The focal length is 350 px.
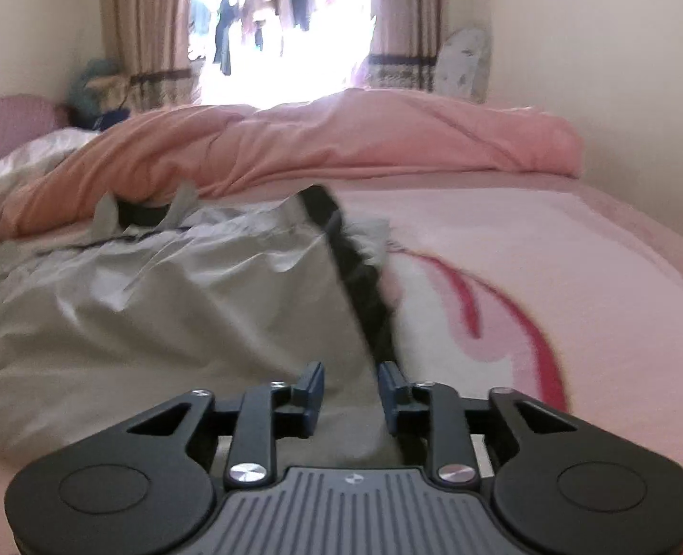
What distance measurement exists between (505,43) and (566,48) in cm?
52.4

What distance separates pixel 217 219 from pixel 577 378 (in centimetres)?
37.8

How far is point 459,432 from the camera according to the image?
0.225ft

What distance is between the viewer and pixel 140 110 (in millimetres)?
1798

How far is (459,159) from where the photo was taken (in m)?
0.638

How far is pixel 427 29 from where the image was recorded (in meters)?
1.807

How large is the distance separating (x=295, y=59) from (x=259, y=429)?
10.258 feet

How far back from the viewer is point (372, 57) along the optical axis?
190.7 centimetres

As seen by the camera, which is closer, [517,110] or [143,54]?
[517,110]

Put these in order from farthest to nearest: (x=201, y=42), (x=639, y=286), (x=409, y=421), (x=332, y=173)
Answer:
(x=201, y=42), (x=332, y=173), (x=639, y=286), (x=409, y=421)

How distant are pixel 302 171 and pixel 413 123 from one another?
239 mm

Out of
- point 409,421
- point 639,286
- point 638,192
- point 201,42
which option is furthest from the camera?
point 201,42

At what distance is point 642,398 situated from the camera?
6.41 inches

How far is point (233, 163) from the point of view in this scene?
2.029 feet

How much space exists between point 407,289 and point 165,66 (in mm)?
2272

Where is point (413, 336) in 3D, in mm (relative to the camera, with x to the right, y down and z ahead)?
(48, 39, 231)

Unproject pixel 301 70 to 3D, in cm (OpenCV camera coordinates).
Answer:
(-33.8, -170.1, 256.7)

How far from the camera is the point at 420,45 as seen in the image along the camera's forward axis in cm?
185.9

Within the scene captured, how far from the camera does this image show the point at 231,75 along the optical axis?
8.472ft

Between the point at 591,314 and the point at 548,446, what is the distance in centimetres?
25.3

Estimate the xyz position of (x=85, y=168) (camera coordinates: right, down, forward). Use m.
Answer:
(-0.508, -0.219, 0.549)

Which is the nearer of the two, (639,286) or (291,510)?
(291,510)

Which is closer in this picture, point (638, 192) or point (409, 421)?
point (409, 421)
